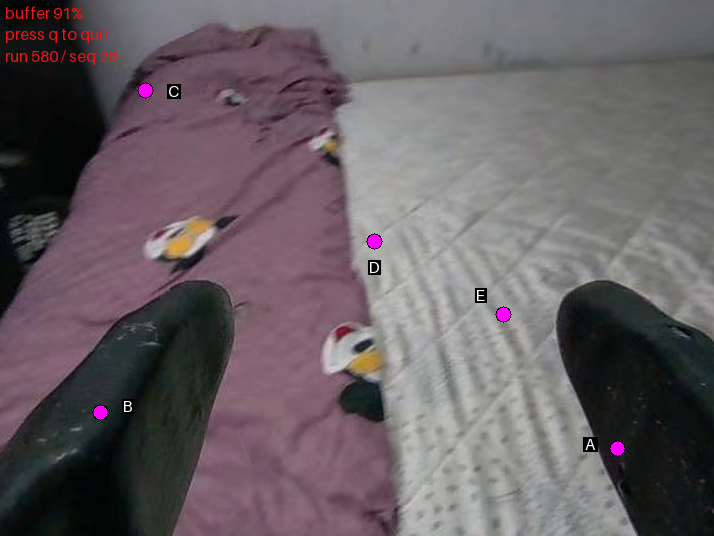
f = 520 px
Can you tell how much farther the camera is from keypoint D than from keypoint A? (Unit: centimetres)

approx. 63.9 cm

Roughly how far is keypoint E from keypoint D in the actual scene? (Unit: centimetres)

approx. 21.4 cm

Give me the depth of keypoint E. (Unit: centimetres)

approx. 58.5 cm

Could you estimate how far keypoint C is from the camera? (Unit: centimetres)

approx. 106.9 cm

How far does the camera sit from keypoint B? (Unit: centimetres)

approx. 6.0 cm

